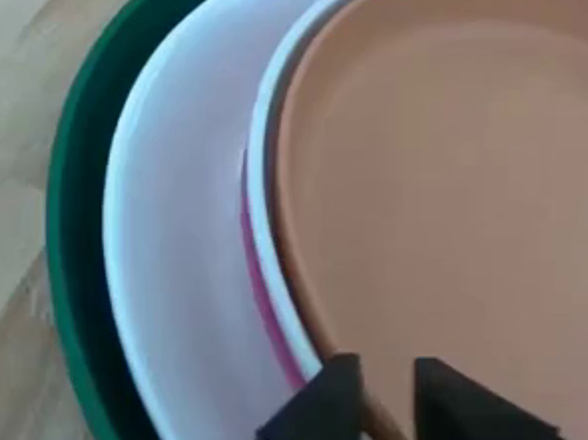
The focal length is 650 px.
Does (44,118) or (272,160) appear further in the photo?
(44,118)

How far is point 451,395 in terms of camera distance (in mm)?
84

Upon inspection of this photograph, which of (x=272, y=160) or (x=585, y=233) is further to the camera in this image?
(x=585, y=233)

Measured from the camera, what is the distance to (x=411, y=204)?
6.52 inches

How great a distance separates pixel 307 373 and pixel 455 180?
8.2cm

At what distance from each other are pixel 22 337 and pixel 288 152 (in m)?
0.08

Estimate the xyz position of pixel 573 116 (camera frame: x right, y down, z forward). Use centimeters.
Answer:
(8.6, -3.2, 19.9)

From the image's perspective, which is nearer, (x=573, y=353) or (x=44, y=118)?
(x=573, y=353)

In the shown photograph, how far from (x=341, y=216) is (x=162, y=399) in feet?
0.20

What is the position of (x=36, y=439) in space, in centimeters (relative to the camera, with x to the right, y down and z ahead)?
(-6.1, 5.2, 15.2)

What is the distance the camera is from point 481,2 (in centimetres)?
19.5

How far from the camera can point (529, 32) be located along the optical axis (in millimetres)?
203

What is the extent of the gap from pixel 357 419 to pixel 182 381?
0.06 m

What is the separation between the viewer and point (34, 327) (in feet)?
0.55

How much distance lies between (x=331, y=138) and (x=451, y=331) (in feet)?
0.18

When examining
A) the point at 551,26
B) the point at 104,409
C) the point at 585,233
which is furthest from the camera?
the point at 551,26

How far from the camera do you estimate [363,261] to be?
15.2 cm

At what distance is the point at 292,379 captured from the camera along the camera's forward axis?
12.1 centimetres

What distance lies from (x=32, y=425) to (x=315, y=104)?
0.337ft

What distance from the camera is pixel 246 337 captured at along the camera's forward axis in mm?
142

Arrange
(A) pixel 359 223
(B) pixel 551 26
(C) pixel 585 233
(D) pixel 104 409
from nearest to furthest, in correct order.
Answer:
1. (D) pixel 104 409
2. (A) pixel 359 223
3. (C) pixel 585 233
4. (B) pixel 551 26

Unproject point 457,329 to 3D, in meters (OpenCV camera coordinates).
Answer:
(0.039, 0.026, 0.152)

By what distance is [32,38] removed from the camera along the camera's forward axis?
0.707ft
